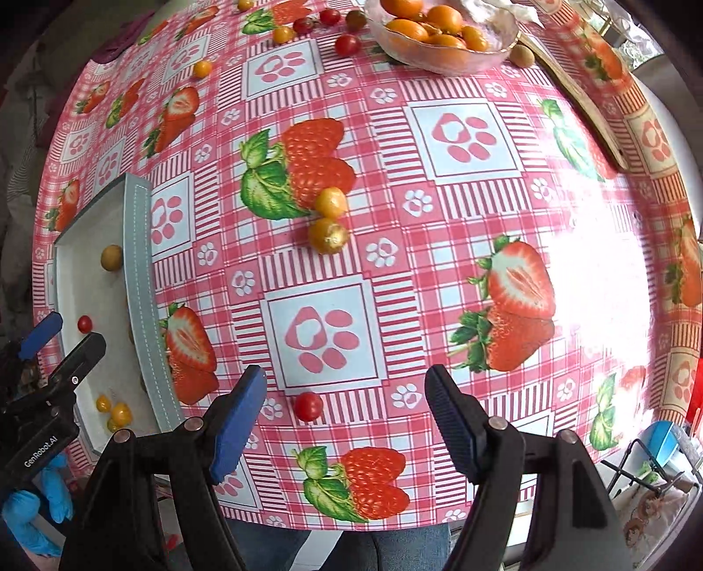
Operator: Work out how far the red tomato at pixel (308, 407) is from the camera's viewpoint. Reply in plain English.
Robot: Looking through the camera, the red tomato at pixel (308, 407) is about 161 mm away.
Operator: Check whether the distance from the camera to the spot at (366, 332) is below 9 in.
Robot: yep
